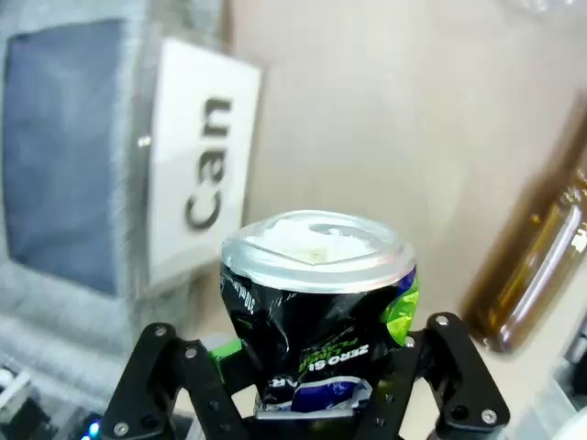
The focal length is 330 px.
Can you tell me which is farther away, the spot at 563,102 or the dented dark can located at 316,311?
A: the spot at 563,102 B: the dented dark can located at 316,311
A
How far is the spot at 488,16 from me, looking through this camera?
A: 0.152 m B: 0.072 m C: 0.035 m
A
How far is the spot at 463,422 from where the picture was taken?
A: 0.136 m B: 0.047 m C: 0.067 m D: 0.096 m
C
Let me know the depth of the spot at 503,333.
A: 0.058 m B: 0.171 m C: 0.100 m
B
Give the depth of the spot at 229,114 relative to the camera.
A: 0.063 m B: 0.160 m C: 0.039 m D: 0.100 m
B
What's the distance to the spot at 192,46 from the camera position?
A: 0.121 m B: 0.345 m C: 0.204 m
A
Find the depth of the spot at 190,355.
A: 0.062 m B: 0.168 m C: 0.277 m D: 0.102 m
D
